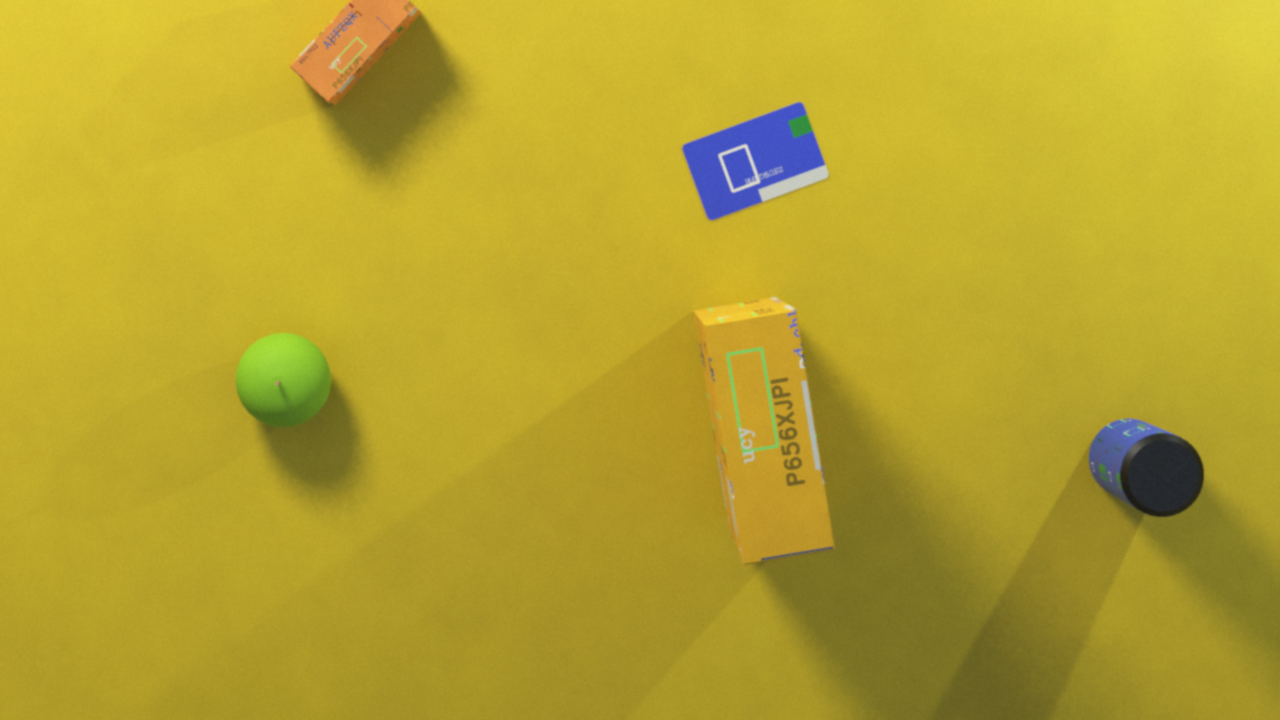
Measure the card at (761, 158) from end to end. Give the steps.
Physical size ≈ 8.5 cm
Edges: (695, 183), (815, 138)
Size in pixels = √((815 − 695)² + (183 − 138)²) = 128 px
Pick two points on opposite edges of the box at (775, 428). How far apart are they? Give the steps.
Physical size ≈ 6.1 cm
Edges: (714, 438), (813, 422)
Size in pixels = √((813 − 714)² + (438 − 422)²) = 100 px
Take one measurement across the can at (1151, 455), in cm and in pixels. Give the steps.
Physical size ≈ 5.1 cm
Edges: (1127, 503), (1164, 430)
Size in pixels = √((1164 − 1127)² + (503 − 430)²) = 82 px
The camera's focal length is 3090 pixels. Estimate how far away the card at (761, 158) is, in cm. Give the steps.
Depth = focal length × physical size / size in pixels = 3090 × 8.5 / 128 = 205.2 cm
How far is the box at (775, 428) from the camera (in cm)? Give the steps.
Depth = focal length × physical size / size in pixels = 3090 × 6.1 / 100 = 188.5 cm
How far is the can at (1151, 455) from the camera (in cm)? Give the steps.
Depth = focal length × physical size / size in pixels = 3090 × 5.1 / 82 = 192.2 cm
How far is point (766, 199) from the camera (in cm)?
205.7
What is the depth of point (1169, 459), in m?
1.936
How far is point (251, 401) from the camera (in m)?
2.012
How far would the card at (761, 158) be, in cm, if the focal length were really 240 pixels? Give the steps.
Depth = focal length × physical size / size in pixels = 240 × 8.5 / 128 = 15.9 cm
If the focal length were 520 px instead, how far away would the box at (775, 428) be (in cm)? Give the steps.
Depth = focal length × physical size / size in pixels = 520 × 6.1 / 100 = 31.7 cm
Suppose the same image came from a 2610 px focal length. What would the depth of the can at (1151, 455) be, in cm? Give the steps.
Depth = focal length × physical size / size in pixels = 2610 × 5.1 / 82 = 162.3 cm
